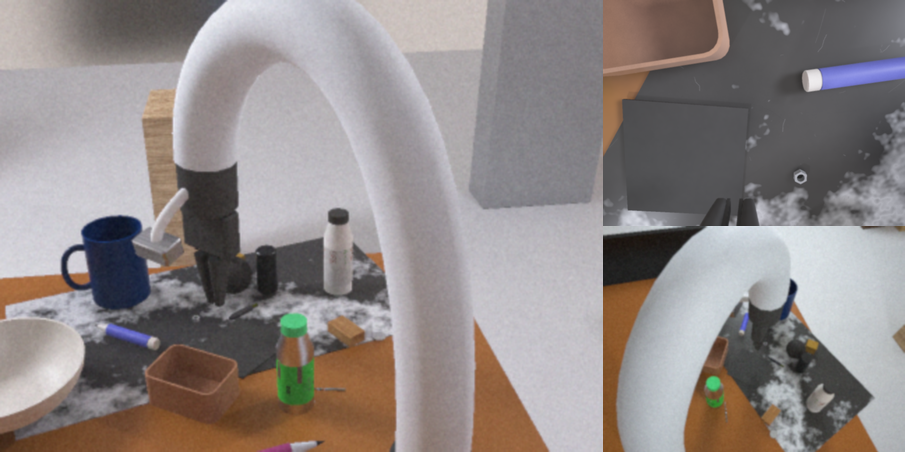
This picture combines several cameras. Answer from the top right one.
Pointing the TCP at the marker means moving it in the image up.
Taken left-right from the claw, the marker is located 80 millimeters right.
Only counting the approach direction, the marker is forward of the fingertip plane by 38 millimeters.
